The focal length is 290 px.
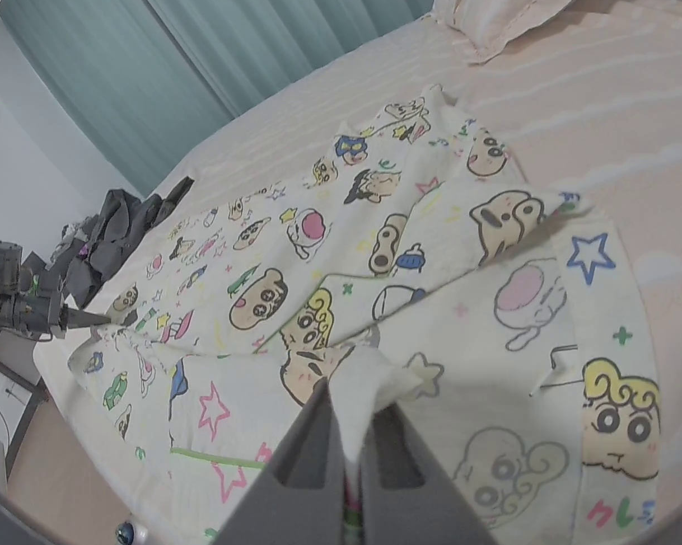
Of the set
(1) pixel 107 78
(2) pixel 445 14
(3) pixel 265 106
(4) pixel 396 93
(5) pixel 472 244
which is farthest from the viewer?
(1) pixel 107 78

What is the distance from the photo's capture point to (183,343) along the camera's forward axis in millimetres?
248

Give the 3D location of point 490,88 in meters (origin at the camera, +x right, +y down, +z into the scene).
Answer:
(0.170, -0.200, 0.259)

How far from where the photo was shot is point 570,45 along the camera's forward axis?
0.230 m

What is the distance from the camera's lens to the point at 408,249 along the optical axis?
17.4cm

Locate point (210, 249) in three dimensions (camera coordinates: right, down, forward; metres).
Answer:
(-0.175, -0.027, 0.369)

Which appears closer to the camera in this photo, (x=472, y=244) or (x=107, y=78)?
(x=472, y=244)

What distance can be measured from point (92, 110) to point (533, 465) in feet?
10.028

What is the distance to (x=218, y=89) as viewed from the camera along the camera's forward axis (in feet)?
4.970

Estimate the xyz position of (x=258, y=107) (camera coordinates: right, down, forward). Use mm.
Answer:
(-400, -775, 1205)

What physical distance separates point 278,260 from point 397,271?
11.1 cm

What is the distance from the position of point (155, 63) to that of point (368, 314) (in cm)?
222.4

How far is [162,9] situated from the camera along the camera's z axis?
1.116 meters

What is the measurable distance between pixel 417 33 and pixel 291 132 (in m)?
0.479

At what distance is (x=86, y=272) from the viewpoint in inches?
24.18

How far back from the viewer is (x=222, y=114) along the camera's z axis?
1657 millimetres

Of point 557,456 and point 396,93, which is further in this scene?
point 396,93

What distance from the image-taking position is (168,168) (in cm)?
209.7

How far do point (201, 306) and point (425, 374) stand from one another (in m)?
0.231

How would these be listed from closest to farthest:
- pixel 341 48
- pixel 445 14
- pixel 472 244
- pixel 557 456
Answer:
pixel 557 456, pixel 472 244, pixel 445 14, pixel 341 48

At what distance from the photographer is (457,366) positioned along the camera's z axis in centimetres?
12.9

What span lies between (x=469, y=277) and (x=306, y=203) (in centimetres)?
20.5

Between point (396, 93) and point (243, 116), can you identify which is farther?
point (243, 116)
